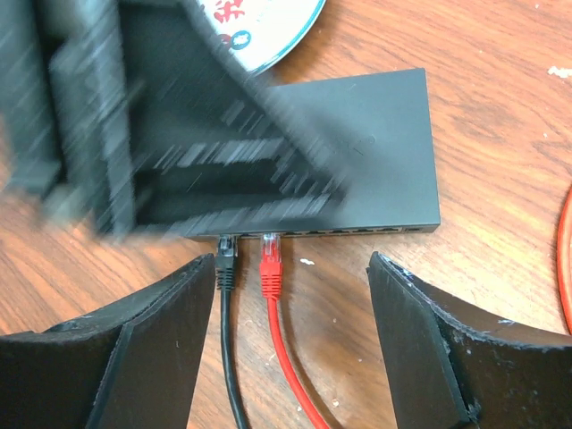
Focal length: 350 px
Question: Which way would a fan aimed from the black switch seen at (366, 152) at the red plug seen at (271, 261) push the air, left or right as seen by the camera?
Answer: left

Question: If this photo were mirrored by mistake, on which side of the black plug seen at (224, 255) would the black switch seen at (366, 152) appear, right or left?
Answer: left

Question: Relative to the gripper in the camera image, which side does the black plug seen at (224, 255) occupy, left or right?
Answer: left

Question: A scan reads the image's pixels row by row starting from the top. Which does it reach first, the black switch seen at (366, 152) or the black plug seen at (224, 255)?
Answer: the black switch

